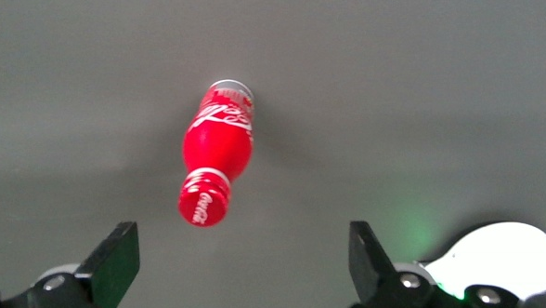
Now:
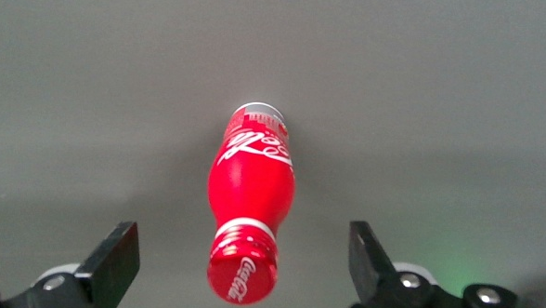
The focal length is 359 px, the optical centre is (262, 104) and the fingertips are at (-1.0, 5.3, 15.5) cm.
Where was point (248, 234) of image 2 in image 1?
[207, 177]
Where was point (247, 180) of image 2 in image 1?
[210, 141]
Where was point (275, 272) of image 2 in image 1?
[226, 203]
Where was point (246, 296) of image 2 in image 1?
[207, 220]
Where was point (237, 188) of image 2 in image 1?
[203, 147]
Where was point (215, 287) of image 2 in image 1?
[184, 215]
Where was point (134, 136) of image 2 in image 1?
[123, 113]
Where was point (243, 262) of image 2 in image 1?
[202, 196]
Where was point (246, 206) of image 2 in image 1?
[209, 159]
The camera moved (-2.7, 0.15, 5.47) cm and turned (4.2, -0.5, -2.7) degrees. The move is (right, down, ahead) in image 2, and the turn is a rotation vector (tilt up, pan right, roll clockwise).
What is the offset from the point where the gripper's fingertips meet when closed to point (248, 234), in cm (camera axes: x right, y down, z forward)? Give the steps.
Match in image 1: (207, 177)
Lens distortion: small
Without the rotation = (207, 177) rotated by (-4.2, 0.5, 2.7) degrees = (205, 202)
Shift in x = 205 − 248 = -43 px
Pixels from centre = 205 − 262 = -57 px
Depth = (focal length × move right − pixels from centre × move ahead) / shift = (359 × (-2.7) − (-57) × 5.47) / (-43) = (-969.3 − (-311.79)) / (-43) = -657.51 / (-43) = 15.3 cm
Right of the camera = (x − centre x) × depth / focal length = (248 − 262) × 15.3 / 359 = -0.6 cm
Down from the camera = (y − centre y) × depth / focal length = (234 − 104) × 15.3 / 359 = 5.5 cm
From the fingertips = (right, down, depth) − fingertips = (-0.6, 5.5, 15.3) − (-1.0, 5.3, 15.5) = (0.4, 0.2, -0.2) cm
Would closing now pinch that exact spot? yes
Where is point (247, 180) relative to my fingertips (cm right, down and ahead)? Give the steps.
Match in image 1: (210, 141)
Lens distortion: small
Without the rotation = (210, 141) rotated by (-4.2, 0.5, 2.7) degrees = (210, 165)
Shift in x = 210 − 247 = -37 px
Pixels from centre = 210 − 262 = -52 px
Depth = (focal length × move right − pixels from centre × move ahead) / shift = (359 × (-2.7) − (-52) × 5.47) / (-37) = (-969.3 − (-284.44)) / (-37) = -684.86 / (-37) = 18.5 cm
Right of the camera = (x − centre x) × depth / focal length = (247 − 262) × 18.5 / 359 = -0.8 cm
Down from the camera = (y − centre y) × depth / focal length = (180 − 104) × 18.5 / 359 = 3.9 cm
From the fingertips = (right, down, depth) − fingertips = (-0.8, 3.9, 18.5) − (-1.0, 5.3, 15.5) = (0.2, -1.4, 3.0) cm
Would closing now pinch that exact spot? no
